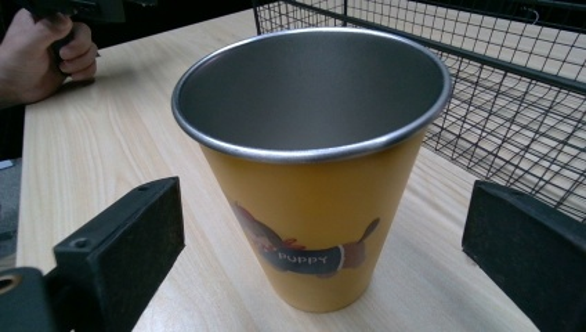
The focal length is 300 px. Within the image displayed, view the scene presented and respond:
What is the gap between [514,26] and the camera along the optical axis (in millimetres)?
396

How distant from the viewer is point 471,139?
0.235 metres

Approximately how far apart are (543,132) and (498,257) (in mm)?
210

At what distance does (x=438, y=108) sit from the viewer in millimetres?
74

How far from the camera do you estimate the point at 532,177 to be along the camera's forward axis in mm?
199

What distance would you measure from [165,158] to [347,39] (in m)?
0.188

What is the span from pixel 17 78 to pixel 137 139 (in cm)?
16.9

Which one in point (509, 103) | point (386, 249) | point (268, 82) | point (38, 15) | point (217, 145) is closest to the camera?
point (217, 145)

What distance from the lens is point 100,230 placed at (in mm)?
63

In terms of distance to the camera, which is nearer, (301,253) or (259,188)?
(259,188)

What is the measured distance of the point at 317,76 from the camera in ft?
0.449

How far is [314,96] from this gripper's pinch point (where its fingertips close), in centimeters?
5.1

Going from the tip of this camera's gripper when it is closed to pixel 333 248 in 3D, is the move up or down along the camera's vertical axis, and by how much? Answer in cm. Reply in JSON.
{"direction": "down", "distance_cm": 1.9}

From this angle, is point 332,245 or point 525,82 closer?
point 332,245

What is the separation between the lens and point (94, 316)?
59mm

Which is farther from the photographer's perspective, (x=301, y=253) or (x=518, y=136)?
(x=518, y=136)

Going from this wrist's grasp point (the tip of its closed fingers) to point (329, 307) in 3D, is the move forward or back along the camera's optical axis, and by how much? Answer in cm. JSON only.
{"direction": "forward", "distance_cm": 3.0}

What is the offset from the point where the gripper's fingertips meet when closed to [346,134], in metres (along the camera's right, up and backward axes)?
(0.018, 0.024, -0.036)

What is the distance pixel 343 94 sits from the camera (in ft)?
0.450

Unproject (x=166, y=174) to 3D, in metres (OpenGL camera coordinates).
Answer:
(-0.099, -0.006, -0.236)

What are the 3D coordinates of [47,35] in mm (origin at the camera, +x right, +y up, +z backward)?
(-238, 128, -290)

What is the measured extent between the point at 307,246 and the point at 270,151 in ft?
0.146

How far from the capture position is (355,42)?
0.124 m

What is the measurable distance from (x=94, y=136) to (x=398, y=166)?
0.303 m

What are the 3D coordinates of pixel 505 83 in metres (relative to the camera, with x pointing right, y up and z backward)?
(0.210, 0.082, -0.292)

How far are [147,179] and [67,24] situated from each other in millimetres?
188

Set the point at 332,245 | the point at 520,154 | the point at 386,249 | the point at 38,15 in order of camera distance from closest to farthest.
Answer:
the point at 332,245 → the point at 386,249 → the point at 520,154 → the point at 38,15
